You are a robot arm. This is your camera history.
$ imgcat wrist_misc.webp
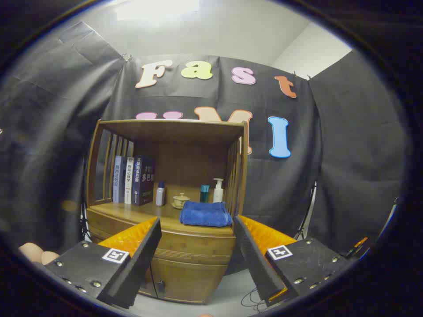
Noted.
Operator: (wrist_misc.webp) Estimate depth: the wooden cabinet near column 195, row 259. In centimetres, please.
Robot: The wooden cabinet near column 195, row 259 has a depth from the camera of 35.3 cm.
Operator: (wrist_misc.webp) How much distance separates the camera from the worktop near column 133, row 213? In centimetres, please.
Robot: The worktop near column 133, row 213 lies at roughly 45.4 cm from the camera.
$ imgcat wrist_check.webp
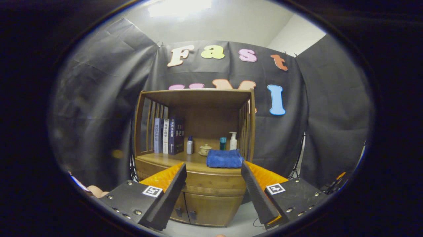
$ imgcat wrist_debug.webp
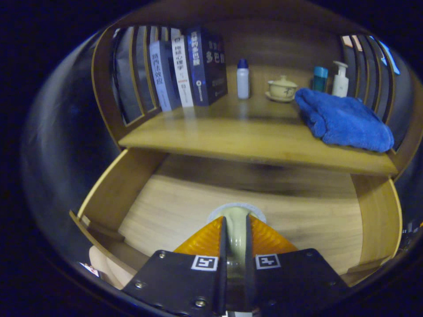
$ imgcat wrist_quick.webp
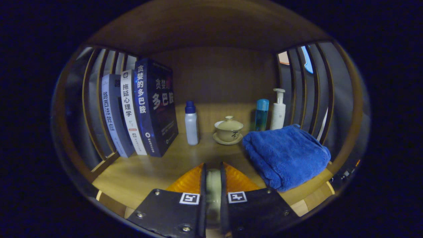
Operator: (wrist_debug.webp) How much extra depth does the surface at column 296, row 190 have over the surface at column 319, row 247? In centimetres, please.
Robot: The front-to-back separation from the surface at column 319, row 247 back to the surface at column 296, row 190 is 10.4 cm.
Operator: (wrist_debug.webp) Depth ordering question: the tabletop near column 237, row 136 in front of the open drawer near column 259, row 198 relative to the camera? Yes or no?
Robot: yes
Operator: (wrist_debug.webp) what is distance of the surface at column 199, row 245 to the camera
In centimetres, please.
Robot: The camera sees the surface at column 199, row 245 at a depth of 8.8 cm.
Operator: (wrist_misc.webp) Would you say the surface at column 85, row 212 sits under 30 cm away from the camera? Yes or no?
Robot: no
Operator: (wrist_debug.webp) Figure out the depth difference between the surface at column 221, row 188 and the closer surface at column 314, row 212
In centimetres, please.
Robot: How much farther the surface at column 221, row 188 is than the surface at column 314, row 212 from the camera: 9.2 cm.
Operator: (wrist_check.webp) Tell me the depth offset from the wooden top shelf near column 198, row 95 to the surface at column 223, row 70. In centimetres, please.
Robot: Behind the wooden top shelf near column 198, row 95, at a greater camera distance, sits the surface at column 223, row 70, by 29.6 cm.
